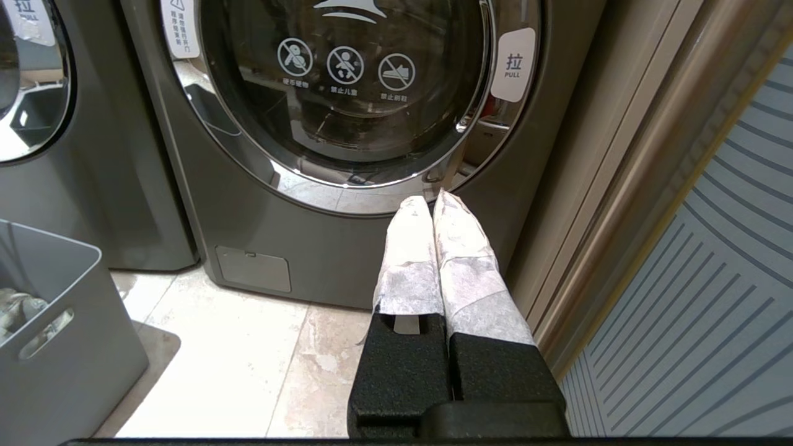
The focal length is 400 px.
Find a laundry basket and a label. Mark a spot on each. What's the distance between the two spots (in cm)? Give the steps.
Laundry basket: pixel (64, 384), depth ≈ 58.4 cm
Label: pixel (516, 42), depth ≈ 55.0 cm
Offset across the image ≈ 81.9 cm
Depth offset = 58.4 − 55.0 = 3.4 cm
Distance = √(offset across the image² + depth offset²) = √(81.9² + 3.4²) = 82.0 cm
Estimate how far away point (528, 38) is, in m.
0.549
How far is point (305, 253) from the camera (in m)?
0.821
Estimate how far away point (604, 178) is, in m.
0.636
